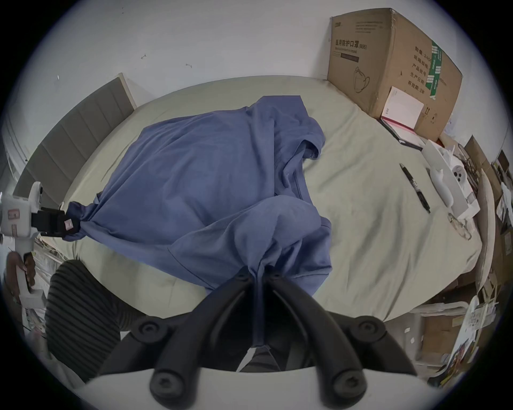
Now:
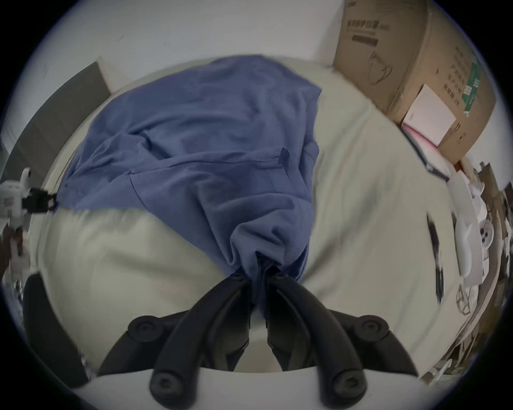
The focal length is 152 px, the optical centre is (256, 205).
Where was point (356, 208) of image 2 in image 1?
[355, 158]
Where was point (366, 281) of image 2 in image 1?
[369, 184]
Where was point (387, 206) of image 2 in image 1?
[370, 157]
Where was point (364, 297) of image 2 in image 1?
[371, 190]
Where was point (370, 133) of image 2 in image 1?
[357, 127]
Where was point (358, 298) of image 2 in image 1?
[368, 190]
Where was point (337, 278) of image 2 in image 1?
[355, 181]
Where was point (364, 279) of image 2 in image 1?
[367, 182]
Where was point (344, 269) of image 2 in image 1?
[356, 178]
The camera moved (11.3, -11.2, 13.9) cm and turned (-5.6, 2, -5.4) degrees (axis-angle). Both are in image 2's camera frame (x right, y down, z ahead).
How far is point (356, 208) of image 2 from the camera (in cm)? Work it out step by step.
Same point in image 1: (355, 158)
Lens distortion: too large to triangulate
Depth ≈ 13.2 cm
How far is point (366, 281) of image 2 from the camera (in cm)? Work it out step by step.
Same point in image 1: (369, 184)
Lens distortion: too large to triangulate
Depth ≈ 10.1 cm
